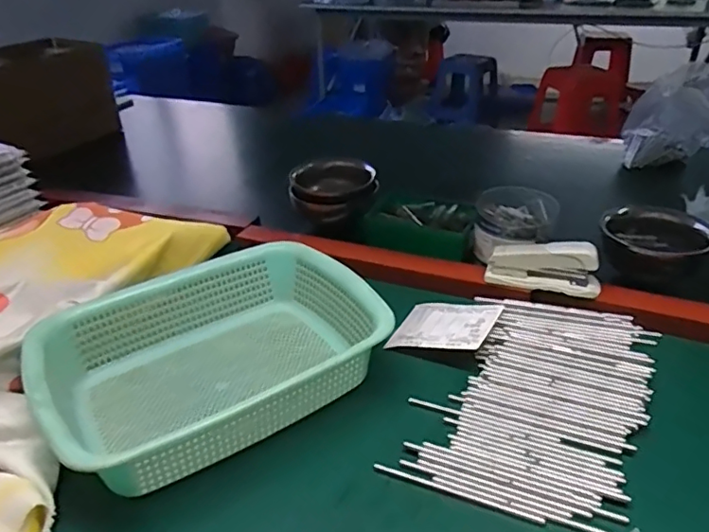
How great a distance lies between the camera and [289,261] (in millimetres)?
642

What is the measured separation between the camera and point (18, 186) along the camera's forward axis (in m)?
0.841

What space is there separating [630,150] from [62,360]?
94.7cm

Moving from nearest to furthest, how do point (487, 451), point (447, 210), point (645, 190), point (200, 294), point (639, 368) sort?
point (487, 451) → point (639, 368) → point (200, 294) → point (447, 210) → point (645, 190)

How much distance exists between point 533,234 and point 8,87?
0.929 m

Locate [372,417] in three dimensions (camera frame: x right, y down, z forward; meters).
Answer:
(0.017, 0.139, 0.509)

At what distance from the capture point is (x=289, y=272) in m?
0.645

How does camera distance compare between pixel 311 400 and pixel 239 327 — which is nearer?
pixel 311 400

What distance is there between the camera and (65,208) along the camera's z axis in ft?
2.490

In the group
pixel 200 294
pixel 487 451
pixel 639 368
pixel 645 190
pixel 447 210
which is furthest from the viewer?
pixel 645 190

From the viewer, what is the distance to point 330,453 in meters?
0.477

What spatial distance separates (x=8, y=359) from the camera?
50.6 cm

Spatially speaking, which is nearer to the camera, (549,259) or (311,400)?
(311,400)

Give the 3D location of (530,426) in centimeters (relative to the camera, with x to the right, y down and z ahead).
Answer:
(15.5, 14.1, 48.7)

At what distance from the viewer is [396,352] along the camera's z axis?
0.583 meters

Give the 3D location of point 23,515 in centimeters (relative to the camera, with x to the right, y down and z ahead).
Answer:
(-23.1, 17.4, 39.0)

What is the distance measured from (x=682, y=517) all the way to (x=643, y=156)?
0.728 meters

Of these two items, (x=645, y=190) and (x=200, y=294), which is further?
(x=645, y=190)

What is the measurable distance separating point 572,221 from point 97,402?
90.8 centimetres

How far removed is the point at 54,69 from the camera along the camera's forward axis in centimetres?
109.5

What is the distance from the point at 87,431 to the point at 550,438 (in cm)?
40.9

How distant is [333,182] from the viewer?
0.873m

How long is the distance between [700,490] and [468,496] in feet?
0.595
